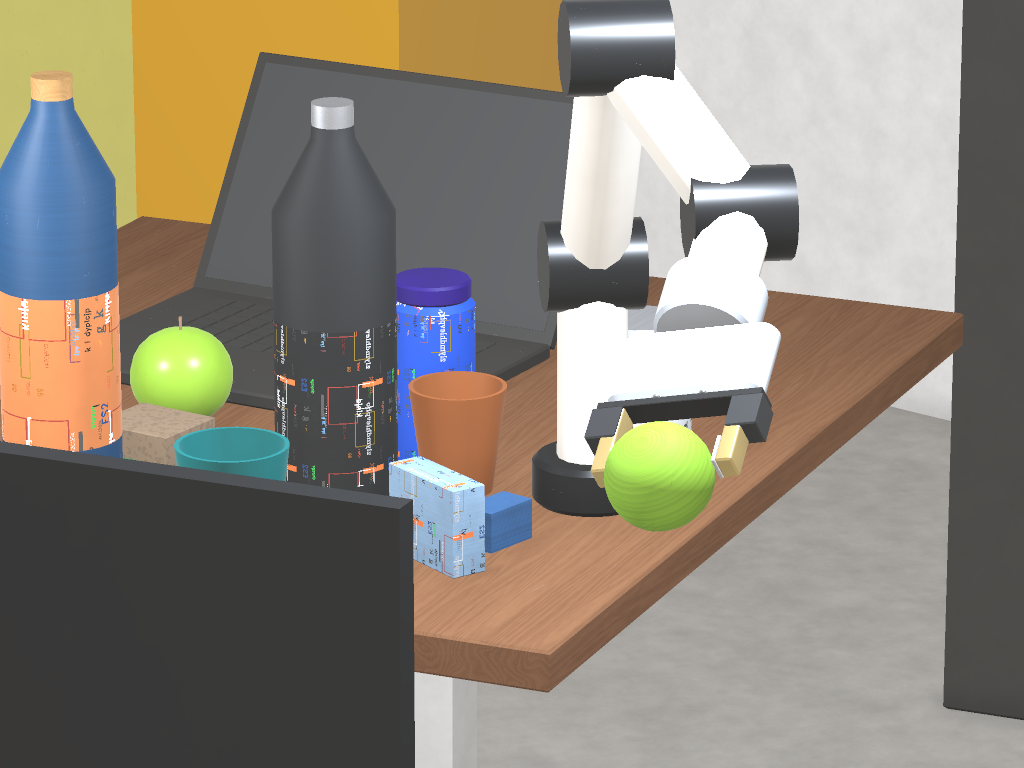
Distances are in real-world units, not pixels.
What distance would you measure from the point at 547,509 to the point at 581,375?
10.5cm

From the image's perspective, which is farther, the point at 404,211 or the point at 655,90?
the point at 404,211

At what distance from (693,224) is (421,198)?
675 millimetres

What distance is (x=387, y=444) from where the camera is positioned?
3.395m

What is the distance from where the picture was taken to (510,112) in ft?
12.762

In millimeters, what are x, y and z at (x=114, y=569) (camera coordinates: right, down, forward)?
(-250, 117, 2992)

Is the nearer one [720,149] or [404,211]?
[720,149]

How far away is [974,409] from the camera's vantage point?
5.387m

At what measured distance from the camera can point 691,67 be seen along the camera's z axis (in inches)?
264.09

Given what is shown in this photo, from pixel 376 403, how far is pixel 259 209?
623 mm

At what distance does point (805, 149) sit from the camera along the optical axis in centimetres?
660.7

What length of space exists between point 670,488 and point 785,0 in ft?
11.616

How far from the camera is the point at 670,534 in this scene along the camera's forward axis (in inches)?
134.16

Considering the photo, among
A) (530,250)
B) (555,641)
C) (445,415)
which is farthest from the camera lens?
(530,250)

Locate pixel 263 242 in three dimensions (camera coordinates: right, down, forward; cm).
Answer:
(-20.7, -11.8, 395.6)

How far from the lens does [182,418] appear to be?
3.559 meters

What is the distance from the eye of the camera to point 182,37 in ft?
18.047
